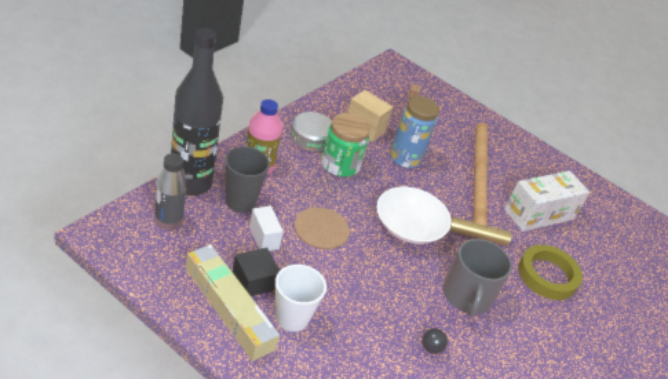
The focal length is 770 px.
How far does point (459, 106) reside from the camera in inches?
66.41

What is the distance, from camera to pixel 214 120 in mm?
1224

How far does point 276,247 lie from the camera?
1261mm

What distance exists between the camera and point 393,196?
1.385m

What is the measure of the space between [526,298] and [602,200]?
36.1 cm

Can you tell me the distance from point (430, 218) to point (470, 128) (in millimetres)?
329

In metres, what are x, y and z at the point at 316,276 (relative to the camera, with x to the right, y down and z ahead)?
(-0.027, 0.130, 1.142)

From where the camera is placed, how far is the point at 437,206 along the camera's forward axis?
4.545ft

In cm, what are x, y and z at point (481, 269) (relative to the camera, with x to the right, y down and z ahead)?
(25.0, 13.5, 129.7)

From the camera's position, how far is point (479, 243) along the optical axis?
126.1 cm

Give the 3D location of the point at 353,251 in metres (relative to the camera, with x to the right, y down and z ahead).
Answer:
(0.033, 0.105, 1.300)

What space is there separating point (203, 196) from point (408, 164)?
40.6cm

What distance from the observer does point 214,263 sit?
3.825 feet

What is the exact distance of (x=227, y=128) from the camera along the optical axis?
8.472 ft

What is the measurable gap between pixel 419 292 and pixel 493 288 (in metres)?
0.123

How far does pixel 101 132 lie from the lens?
2.438 meters
